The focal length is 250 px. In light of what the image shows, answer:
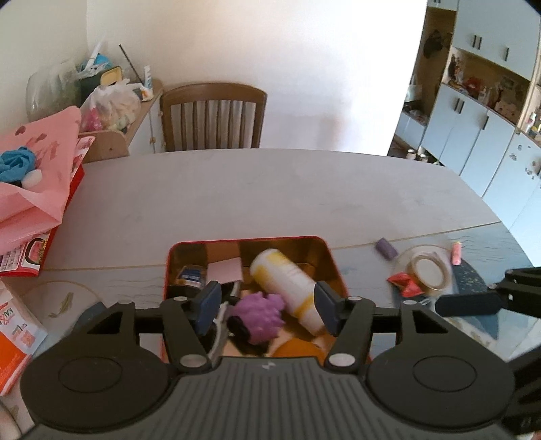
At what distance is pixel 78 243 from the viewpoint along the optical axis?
1.048ft

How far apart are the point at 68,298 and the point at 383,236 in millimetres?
498

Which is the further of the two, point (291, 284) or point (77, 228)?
point (77, 228)

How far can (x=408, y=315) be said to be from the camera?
0.08 meters

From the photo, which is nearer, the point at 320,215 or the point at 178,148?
the point at 320,215

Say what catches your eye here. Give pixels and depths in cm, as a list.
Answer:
- blue-labelled jar (191,276): 28.1 cm
- purple spiky ball (262,316): 22.8 cm
- pink card (225,269): 29.1 cm
- small purple block (385,249): 36.6 cm
- tape roll (428,272): 32.7 cm
- red tin (335,273): 26.9 cm

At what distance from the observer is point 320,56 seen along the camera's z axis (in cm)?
95.9

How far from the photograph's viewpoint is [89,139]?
33.9cm

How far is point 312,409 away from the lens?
4.3cm

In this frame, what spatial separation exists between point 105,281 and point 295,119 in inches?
44.70

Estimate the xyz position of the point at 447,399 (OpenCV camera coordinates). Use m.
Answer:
(0.041, 0.040, 0.037)

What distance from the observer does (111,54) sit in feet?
2.35

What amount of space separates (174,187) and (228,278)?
0.791ft

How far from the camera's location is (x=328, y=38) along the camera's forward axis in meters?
0.90

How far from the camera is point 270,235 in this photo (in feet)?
1.24

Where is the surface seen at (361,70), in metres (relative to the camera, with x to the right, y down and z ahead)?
(0.468, -0.780, 1.032)

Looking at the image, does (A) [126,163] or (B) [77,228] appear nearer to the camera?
(B) [77,228]

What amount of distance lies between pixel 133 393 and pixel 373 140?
156.8 cm
